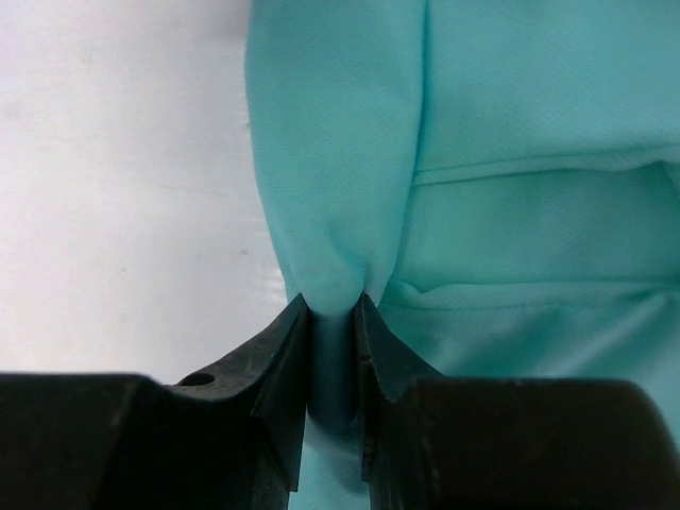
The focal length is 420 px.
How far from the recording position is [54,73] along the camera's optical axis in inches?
6.81

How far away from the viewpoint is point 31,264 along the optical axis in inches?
7.82

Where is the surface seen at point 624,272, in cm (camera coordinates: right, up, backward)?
(8.4, -0.6, -12.6)

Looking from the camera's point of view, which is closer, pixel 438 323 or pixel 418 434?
pixel 418 434

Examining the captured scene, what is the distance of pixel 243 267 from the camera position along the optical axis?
0.544 ft

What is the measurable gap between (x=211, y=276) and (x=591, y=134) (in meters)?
0.142

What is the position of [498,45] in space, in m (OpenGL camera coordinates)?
(0.043, 0.059, -0.118)

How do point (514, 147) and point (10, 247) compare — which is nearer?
point (514, 147)

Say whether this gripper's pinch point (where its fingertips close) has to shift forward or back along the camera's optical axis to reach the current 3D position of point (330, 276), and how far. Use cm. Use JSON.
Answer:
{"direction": "back", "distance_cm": 2.5}

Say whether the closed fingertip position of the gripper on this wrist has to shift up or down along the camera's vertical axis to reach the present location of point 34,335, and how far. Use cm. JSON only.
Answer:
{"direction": "down", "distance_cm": 2.3}

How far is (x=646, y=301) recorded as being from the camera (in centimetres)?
12.3

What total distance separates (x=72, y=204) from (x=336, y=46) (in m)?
0.142

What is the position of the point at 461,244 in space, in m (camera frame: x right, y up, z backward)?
(0.037, 0.003, -0.137)

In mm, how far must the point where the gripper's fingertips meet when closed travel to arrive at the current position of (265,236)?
38

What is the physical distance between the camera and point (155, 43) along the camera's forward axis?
0.516 ft

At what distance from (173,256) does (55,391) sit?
0.490 feet

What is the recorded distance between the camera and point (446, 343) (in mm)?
141

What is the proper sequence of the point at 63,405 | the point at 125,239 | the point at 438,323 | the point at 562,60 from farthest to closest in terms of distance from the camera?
the point at 125,239 → the point at 438,323 → the point at 562,60 → the point at 63,405

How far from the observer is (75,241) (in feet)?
0.617

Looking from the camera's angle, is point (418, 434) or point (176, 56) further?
point (176, 56)

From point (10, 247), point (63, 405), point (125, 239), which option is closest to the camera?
point (63, 405)

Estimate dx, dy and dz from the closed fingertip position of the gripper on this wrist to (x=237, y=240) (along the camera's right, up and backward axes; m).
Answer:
(-0.038, 0.023, -0.015)

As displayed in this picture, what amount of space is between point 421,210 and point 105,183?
0.135m

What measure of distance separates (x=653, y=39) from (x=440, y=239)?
3.07 inches

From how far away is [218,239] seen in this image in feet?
0.547

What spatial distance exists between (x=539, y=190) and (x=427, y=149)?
0.037 meters

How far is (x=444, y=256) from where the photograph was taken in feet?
0.454
